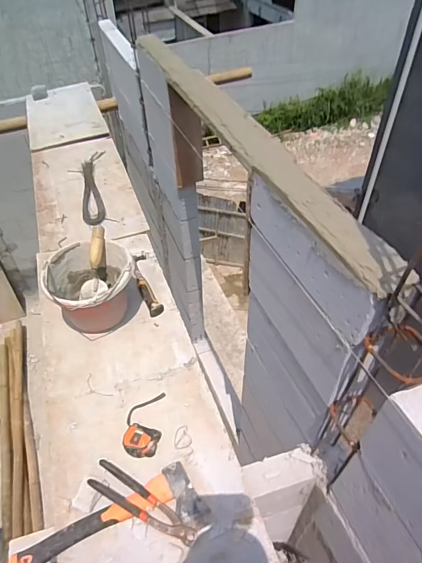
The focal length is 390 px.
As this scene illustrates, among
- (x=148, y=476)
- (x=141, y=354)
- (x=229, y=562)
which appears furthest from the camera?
(x=141, y=354)

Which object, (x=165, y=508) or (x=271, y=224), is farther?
(x=271, y=224)

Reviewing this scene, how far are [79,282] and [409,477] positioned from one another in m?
0.906

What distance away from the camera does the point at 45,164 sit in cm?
179.7

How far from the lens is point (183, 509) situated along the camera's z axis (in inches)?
27.02

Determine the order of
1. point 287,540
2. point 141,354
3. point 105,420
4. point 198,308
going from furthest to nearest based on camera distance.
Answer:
point 198,308 → point 287,540 → point 141,354 → point 105,420

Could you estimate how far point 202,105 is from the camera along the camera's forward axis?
1.043m

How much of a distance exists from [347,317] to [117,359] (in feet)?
1.901

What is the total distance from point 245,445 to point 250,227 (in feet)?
3.469

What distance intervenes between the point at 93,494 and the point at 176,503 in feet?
0.538

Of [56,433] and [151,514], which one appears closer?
[151,514]

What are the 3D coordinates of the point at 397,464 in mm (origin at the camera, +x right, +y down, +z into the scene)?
(284, 281, 592)

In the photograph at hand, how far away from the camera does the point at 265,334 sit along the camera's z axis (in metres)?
1.018

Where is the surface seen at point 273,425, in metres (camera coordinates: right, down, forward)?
(0.187, 0.435, 1.152)

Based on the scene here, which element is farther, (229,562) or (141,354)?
(141,354)

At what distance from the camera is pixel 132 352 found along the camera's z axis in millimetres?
982

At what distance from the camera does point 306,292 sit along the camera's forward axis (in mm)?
734

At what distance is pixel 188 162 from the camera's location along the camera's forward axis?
148.8 centimetres

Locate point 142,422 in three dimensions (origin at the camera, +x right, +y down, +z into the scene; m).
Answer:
(-0.154, 0.318, 0.838)

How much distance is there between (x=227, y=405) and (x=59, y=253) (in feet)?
3.942

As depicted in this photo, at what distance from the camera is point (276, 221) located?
2.599 ft

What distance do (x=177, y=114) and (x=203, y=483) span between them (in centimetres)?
112.5

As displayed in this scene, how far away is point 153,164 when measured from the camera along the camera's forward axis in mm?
1913
